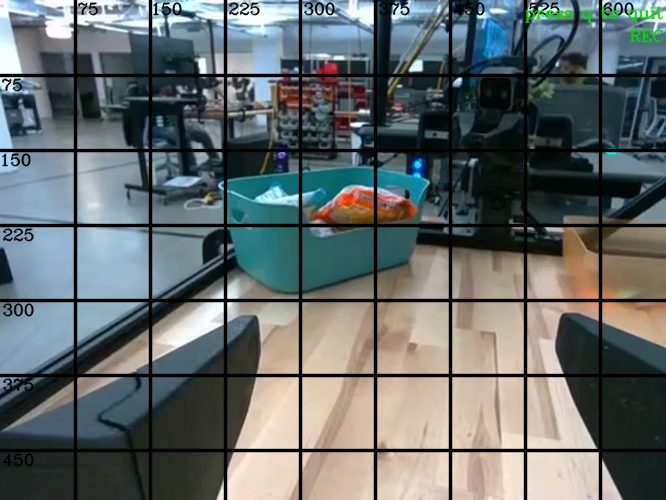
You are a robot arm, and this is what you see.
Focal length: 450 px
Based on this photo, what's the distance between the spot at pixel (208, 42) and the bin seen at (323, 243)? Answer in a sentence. My estimate is 5.19 m.
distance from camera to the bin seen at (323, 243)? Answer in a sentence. The bin seen at (323, 243) sits about 0.55 m away.
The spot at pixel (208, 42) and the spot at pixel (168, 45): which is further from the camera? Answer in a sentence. The spot at pixel (208, 42) lies farther out.
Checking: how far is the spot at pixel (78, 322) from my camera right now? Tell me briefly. Close to 2.34 m.
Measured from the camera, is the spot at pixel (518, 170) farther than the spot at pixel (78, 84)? No
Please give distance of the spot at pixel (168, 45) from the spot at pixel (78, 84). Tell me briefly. Close to 2.20 m.
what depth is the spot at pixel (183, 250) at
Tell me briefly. Depth: 3.31 m.
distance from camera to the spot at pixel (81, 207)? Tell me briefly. Somewhere near 4.37 m.
